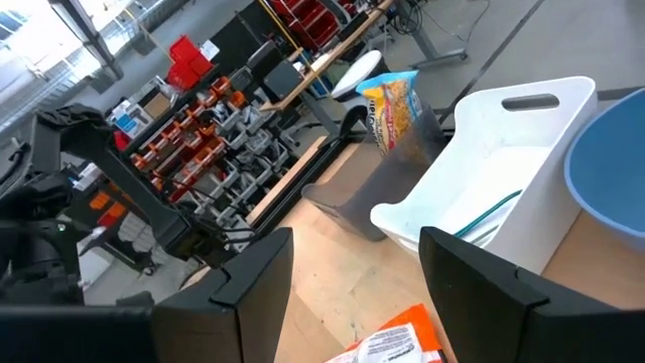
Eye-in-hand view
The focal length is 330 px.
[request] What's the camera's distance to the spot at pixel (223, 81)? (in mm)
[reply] About 2140 mm.
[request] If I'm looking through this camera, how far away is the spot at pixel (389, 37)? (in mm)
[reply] About 4018 mm.
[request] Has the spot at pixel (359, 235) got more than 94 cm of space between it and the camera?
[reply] No.
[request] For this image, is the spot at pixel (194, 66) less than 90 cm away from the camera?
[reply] No.
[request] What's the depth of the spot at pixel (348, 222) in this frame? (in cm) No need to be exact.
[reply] About 42 cm.
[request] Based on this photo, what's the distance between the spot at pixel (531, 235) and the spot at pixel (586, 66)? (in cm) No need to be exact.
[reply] About 194 cm.
